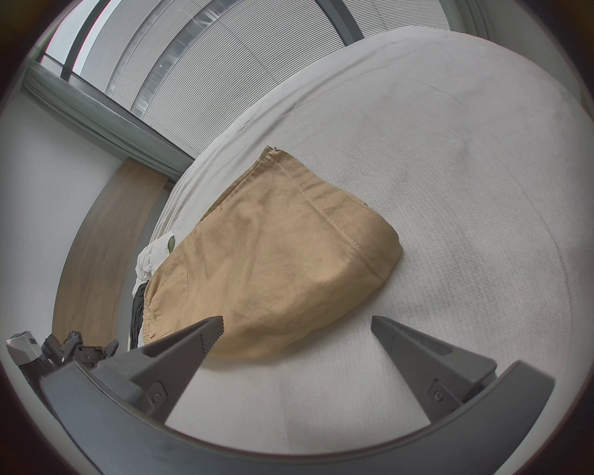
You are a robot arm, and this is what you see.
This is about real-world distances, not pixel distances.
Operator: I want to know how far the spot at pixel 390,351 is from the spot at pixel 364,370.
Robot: 2 centimetres
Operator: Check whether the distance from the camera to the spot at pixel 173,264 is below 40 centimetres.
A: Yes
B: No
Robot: A
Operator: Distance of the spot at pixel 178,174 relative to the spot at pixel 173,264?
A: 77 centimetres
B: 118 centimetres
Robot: B
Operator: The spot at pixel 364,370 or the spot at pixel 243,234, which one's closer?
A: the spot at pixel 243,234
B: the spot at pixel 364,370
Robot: B
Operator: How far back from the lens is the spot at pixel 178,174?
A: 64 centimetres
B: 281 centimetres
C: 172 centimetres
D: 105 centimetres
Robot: D
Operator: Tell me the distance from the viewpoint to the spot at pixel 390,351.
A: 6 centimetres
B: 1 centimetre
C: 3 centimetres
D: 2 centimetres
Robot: A
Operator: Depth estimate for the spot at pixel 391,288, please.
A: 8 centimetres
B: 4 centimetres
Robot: A
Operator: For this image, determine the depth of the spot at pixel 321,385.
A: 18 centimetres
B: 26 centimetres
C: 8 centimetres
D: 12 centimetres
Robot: C
